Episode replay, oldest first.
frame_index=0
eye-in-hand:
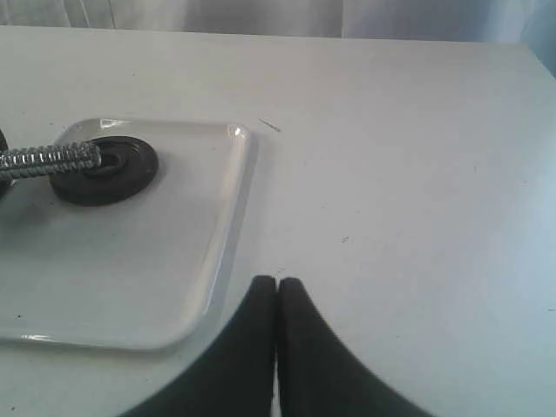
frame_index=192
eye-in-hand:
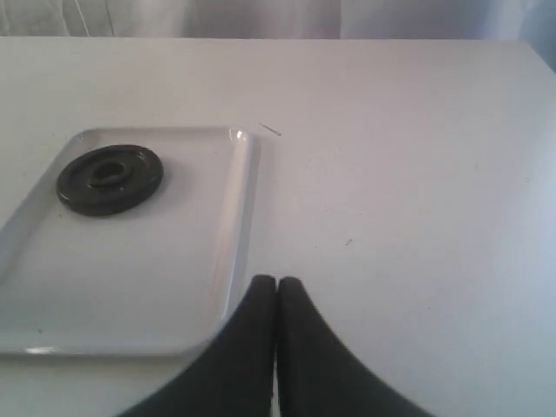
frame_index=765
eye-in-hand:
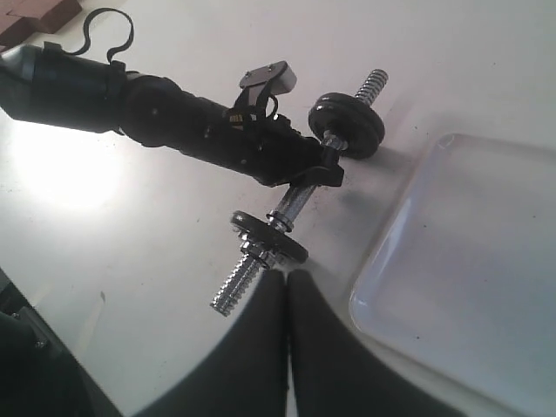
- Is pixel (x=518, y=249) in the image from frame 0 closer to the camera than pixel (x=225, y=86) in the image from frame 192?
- Yes.
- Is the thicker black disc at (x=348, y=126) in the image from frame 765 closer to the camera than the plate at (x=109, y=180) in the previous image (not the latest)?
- No.
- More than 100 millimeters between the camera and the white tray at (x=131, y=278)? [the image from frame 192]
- Yes.
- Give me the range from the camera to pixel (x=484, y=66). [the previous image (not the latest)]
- Around 524 millimeters.
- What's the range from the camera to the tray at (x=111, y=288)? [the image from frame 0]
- Around 291 millimeters.
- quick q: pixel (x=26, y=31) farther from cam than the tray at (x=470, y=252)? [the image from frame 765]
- Yes.
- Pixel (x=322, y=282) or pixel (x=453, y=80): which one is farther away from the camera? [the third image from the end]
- Pixel (x=453, y=80).
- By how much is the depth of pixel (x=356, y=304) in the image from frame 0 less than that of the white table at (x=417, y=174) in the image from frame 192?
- 97 millimeters.
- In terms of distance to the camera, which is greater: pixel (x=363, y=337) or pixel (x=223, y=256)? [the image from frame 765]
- Pixel (x=223, y=256).
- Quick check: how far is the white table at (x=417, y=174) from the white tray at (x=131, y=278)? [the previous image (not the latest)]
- Around 248 millimeters.
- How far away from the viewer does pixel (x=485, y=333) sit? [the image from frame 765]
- Around 375 millimeters.
